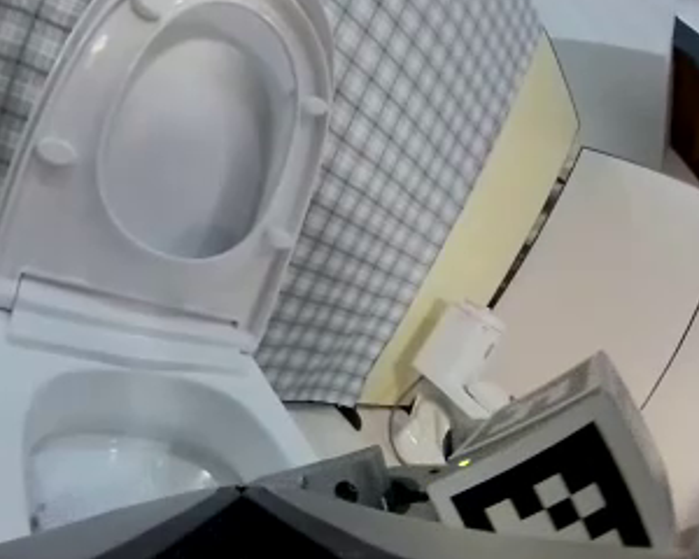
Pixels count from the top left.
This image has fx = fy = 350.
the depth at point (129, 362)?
12.8 inches.
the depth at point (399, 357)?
60.1 inches.
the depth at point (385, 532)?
3.1 inches.
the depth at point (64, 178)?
10.5 inches.
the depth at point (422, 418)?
57.9 inches.
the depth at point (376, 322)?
51.7 inches.
